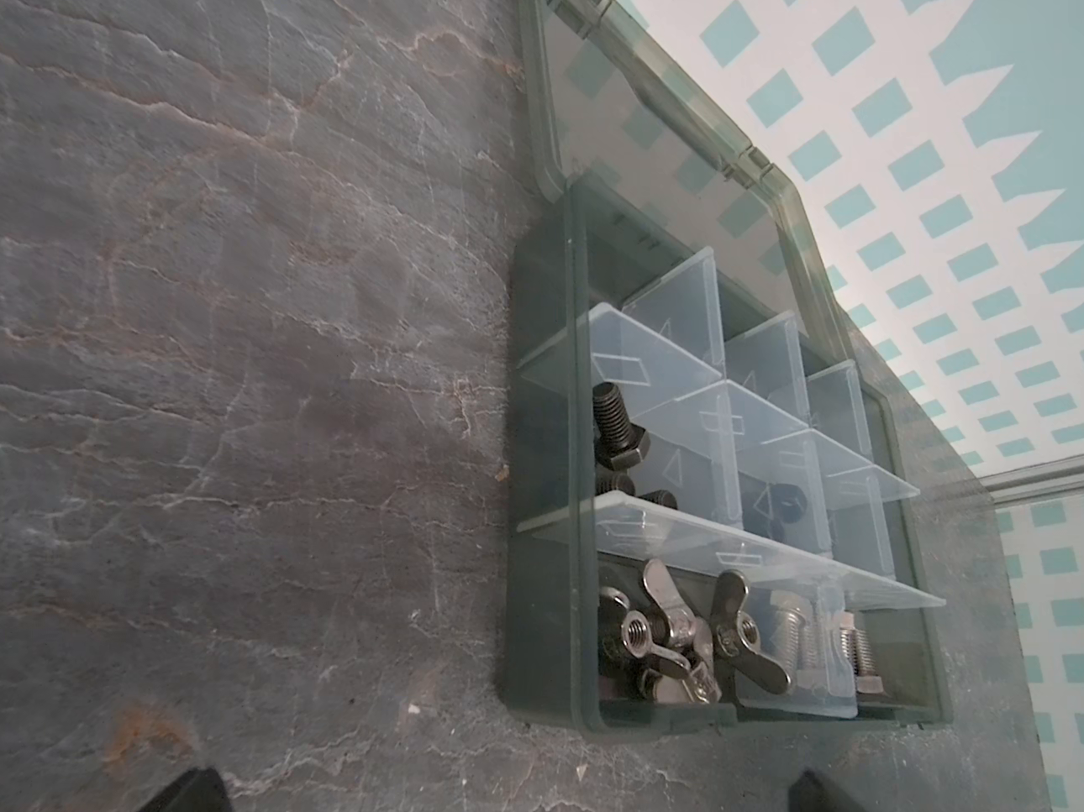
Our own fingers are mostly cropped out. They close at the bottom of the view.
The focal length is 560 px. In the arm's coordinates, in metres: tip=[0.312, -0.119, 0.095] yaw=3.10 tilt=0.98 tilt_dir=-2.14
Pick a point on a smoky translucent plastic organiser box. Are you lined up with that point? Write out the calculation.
Smoky translucent plastic organiser box: pixel (760, 432)
Going straight down, the gripper lands at: (306, 763)
Offset right in the picture: about 0.194 m
Offset up in the picture: about 0.130 m
Picture right, in the arm's axes = (cos(yaw), sin(yaw)) = (cos(3.10), sin(3.10)) = (-0.999, 0.042)
Picture up, in the arm's axes = (-sin(yaw), cos(yaw)) = (-0.042, -0.999)
Move = offset right * picture right + offset up * picture up = 0.194 * (-0.999, 0.042) + 0.130 * (-0.042, -0.999) = (-0.199, -0.122) m
New position = tip + move = (0.312, -0.119) + (-0.199, -0.122) = (0.113, -0.241) m
Length of the move = sqrt((-0.199)^2 + (-0.122)^2) = 0.233 m
Lined up (within 0.02 m)? 0.233 >= 0.02, so no
